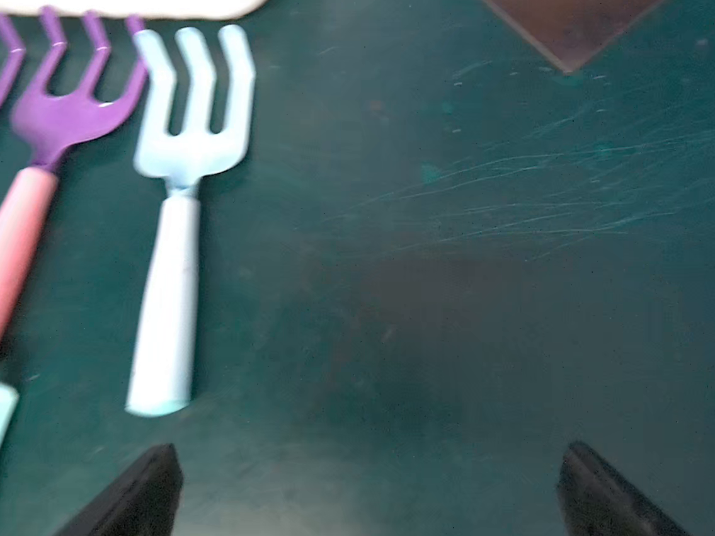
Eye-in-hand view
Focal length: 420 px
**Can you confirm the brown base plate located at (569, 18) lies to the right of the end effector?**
yes

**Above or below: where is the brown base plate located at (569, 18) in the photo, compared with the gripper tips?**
above

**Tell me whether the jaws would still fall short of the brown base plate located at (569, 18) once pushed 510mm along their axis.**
no

